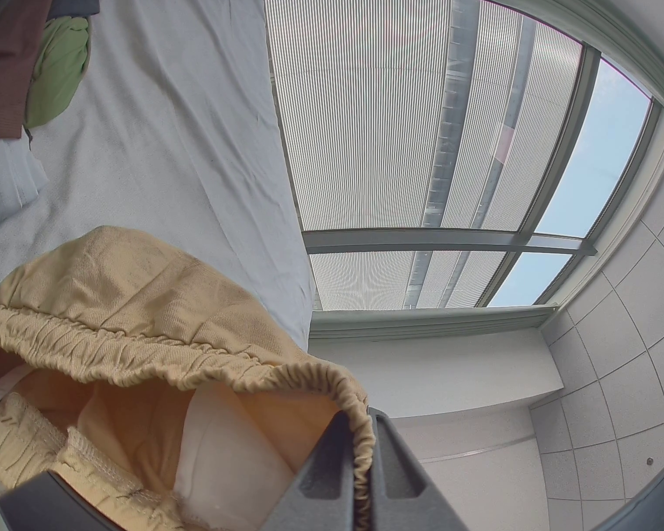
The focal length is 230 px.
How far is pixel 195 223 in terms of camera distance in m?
0.427

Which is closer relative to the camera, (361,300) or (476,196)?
(476,196)

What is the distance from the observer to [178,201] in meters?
0.377

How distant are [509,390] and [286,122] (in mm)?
2849

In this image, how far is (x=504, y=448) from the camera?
5.550ft

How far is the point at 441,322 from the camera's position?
193.2 cm

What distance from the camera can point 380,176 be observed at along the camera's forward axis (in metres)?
1.272

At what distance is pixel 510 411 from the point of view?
1.963 metres

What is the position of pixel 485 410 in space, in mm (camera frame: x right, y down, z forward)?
(1557, 1457, 1695)

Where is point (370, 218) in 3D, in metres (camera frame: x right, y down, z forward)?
(0.251, -0.317, 1.488)

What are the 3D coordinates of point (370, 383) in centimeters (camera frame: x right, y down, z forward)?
(34.5, 108.0, 188.3)

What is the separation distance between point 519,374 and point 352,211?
235.4cm

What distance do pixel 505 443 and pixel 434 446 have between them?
97.1 centimetres

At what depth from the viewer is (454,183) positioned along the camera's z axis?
4.104 feet

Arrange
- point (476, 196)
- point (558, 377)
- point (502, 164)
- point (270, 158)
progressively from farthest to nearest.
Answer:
point (558, 377)
point (476, 196)
point (502, 164)
point (270, 158)

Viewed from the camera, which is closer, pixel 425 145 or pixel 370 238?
pixel 425 145

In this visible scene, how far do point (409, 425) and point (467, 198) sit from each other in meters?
2.202

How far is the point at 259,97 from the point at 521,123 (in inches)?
52.51

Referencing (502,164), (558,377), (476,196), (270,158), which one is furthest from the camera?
(558,377)

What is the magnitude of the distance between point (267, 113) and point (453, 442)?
10.641ft

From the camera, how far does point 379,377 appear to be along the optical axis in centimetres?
191.5

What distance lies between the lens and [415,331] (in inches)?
79.59

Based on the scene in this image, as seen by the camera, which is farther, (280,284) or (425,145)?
(425,145)
